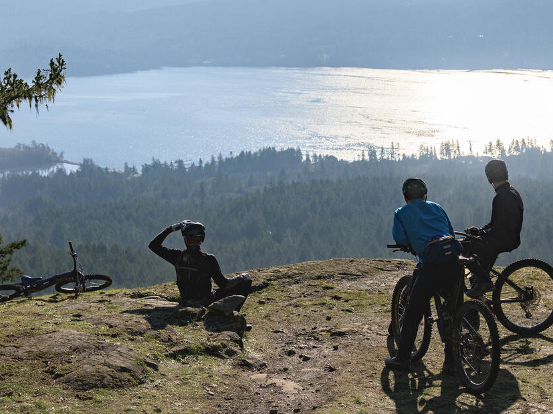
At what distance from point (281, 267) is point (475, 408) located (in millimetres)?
8729

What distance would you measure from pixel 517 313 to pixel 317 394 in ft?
13.9

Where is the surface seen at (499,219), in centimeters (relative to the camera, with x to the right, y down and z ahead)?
(358, 20, 841)

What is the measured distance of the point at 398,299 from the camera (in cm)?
829

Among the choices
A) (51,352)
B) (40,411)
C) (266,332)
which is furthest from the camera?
(266,332)

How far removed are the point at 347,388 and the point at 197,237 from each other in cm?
395

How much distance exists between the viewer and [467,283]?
12.0 m

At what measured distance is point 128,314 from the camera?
29.9ft

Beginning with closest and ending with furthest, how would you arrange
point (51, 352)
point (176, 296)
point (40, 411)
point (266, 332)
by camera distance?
point (40, 411) < point (51, 352) < point (266, 332) < point (176, 296)

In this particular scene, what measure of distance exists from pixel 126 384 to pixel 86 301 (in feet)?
13.4

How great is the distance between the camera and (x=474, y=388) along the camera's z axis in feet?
20.7

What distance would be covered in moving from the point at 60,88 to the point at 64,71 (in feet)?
1.17

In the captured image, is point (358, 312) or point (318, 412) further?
point (358, 312)

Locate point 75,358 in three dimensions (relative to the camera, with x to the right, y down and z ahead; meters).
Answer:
(-2.52, 1.92, 6.90)

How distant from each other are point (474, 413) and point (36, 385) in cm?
496

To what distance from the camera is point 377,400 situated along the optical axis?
6.44 metres

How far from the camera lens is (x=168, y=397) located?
6.38 meters

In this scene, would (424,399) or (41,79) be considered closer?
(424,399)

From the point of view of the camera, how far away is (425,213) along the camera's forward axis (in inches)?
284

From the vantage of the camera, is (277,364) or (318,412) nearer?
(318,412)

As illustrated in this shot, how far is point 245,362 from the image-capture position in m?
7.88

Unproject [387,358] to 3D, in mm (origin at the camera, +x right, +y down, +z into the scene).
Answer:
(1641, 2238, 7815)

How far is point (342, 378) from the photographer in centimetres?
731
